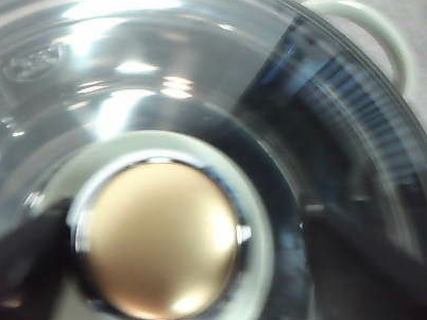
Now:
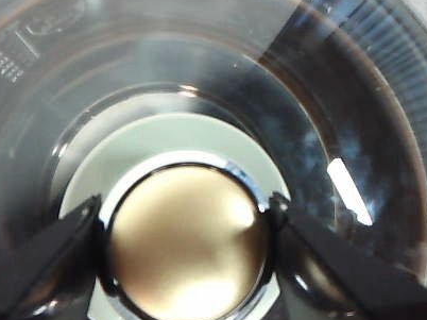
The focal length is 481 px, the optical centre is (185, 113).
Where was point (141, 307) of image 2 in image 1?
moved
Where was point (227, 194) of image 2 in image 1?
moved
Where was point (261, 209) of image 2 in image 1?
moved
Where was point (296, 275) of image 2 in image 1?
on the gripper
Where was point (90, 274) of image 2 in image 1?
on the gripper
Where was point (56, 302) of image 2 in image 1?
on the gripper
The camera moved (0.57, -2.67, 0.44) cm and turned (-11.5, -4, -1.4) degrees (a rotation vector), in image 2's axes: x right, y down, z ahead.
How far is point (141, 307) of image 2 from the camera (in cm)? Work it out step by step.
Same point in image 1: it moved, so can't triangulate
Depth ≈ 9.6 cm
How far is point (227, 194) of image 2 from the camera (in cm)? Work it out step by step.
Same point in image 1: it moved, so can't triangulate
Depth ≈ 10.0 cm
